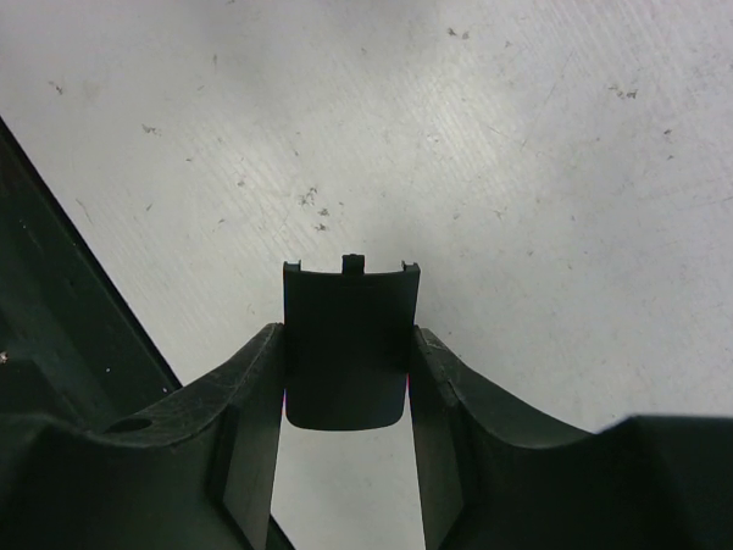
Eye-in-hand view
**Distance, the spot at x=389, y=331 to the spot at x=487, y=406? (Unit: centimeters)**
Roughly 6.0 centimeters.

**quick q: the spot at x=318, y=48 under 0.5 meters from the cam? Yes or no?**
Yes.

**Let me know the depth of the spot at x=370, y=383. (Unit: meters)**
Roughly 0.149 meters.

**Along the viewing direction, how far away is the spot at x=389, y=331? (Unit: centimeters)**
Roughly 14.3 centimeters.

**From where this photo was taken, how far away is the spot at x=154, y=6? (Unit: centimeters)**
Roughly 22.8 centimeters.

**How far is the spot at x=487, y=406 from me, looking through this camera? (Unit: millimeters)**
Roughly 84 millimeters.

